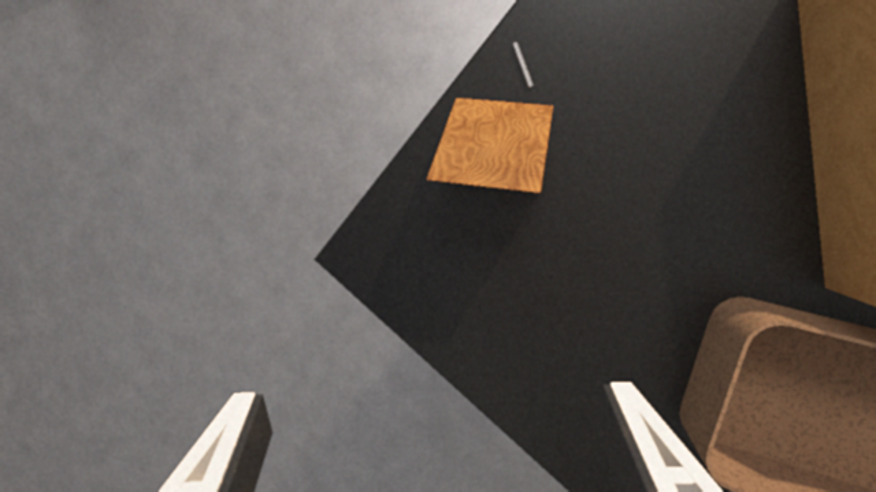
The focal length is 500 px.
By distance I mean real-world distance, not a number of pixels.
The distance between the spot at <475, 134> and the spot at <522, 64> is 0.060 m.
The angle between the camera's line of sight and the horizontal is 76 degrees.
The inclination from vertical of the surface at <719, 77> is 90 degrees.
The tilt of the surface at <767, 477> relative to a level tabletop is 90 degrees.
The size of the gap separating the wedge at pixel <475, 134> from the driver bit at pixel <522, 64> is 0.010 m.
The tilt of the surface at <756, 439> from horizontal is 0 degrees.
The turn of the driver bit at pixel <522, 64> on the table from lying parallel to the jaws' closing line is 70 degrees.
